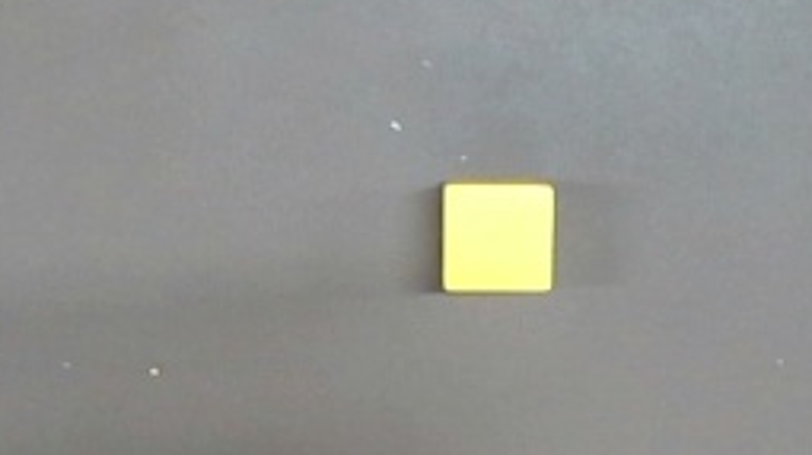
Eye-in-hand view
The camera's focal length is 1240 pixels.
the small bright yellow cube at pixel column 491, row 221 physical width: 1.9 inches.
